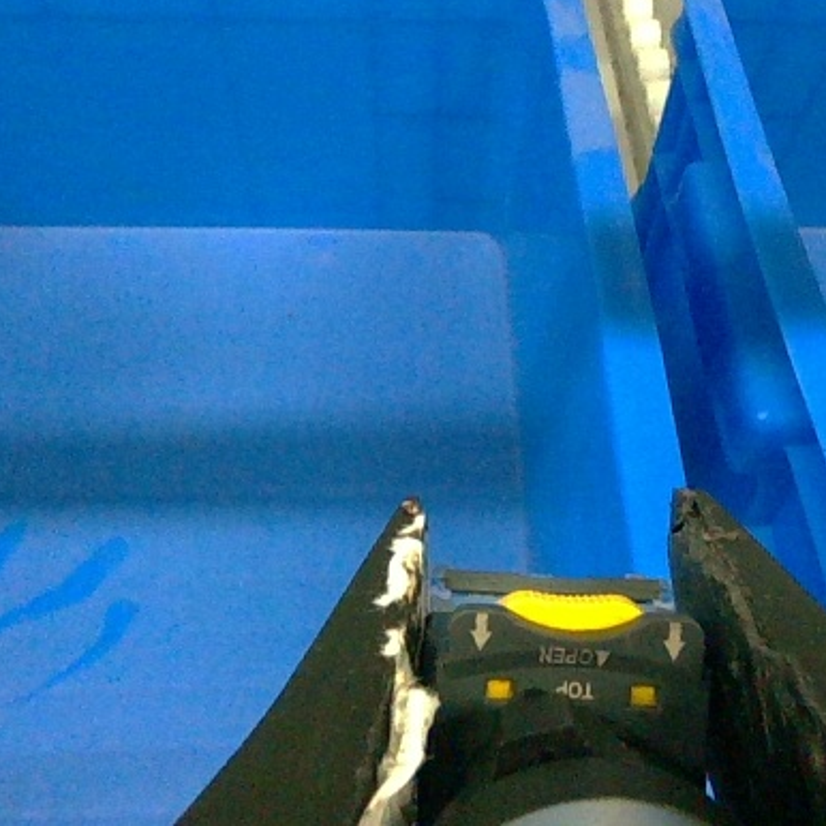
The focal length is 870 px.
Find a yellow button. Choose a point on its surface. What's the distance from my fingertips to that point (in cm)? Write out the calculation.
Where the fingertips would meet: at (553, 533), depth ≈ 10.0 cm
Yellow button: at (570, 608), depth ≈ 8.8 cm
Ahead = object depth - fingertip depth = 8.8 - 10.0 = -1.2 cm
Right of the fingertips ≈ 0.1 cm
Down from the fingertips ≈ 0.5 cm
Straight-line distance = √(ahead² + right² + down²) = √((-1.2)² + 0.1² + 0.5²) = 1.3 cm
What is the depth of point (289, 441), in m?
0.389
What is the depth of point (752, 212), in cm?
26.4
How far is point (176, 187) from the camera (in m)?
0.430
